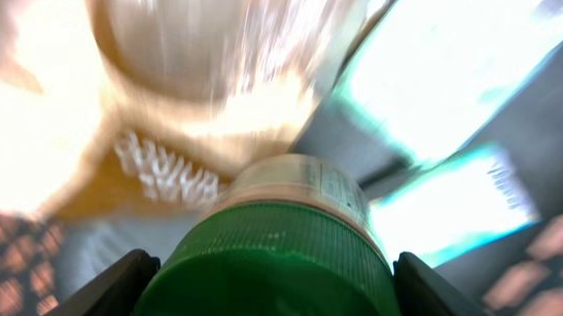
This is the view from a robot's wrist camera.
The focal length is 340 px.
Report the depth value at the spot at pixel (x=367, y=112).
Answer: 17.0cm
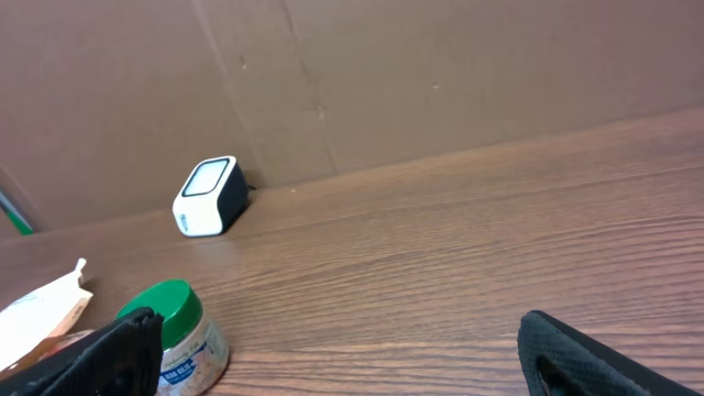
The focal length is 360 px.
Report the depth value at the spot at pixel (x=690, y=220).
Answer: 32.9cm
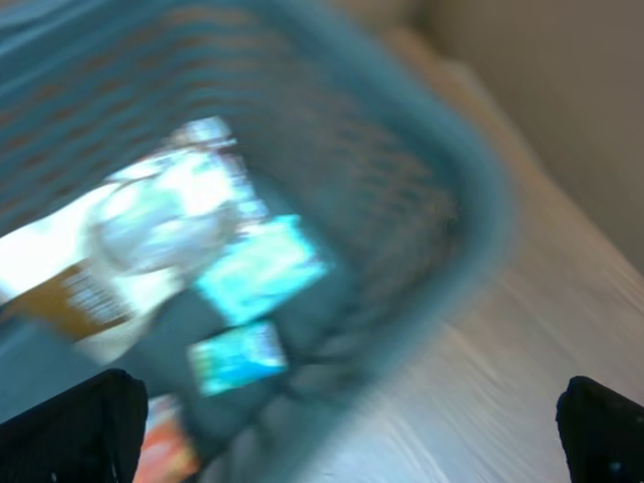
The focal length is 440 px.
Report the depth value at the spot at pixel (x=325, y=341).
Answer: 45.8cm
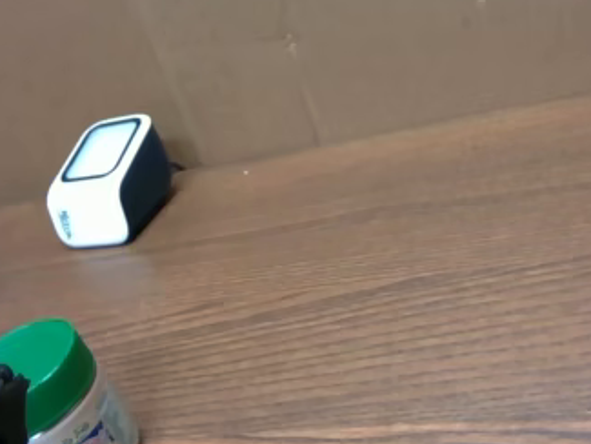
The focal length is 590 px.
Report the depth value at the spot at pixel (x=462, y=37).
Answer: 55.3cm
